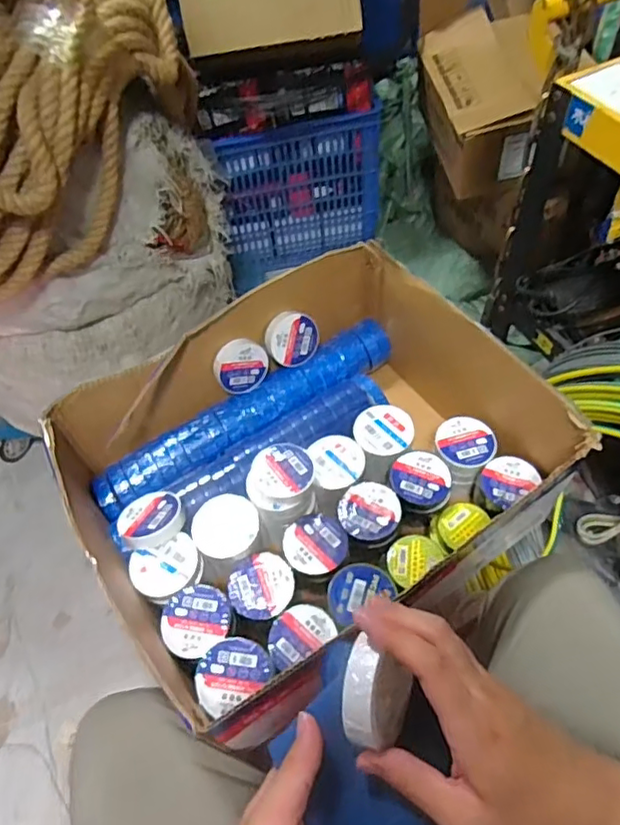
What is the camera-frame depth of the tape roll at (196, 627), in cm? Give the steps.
Edge pixels: (196, 584), (196, 661)
Actual size parallel to the image plane ≈ 7.5 cm
Size in the image = 661 − 584 = 77 px
Focal length ≈ 580 px
Distance from the camera = focal length × actual size / size in the image = 580 × 7.5 / 77 = 56.5 cm
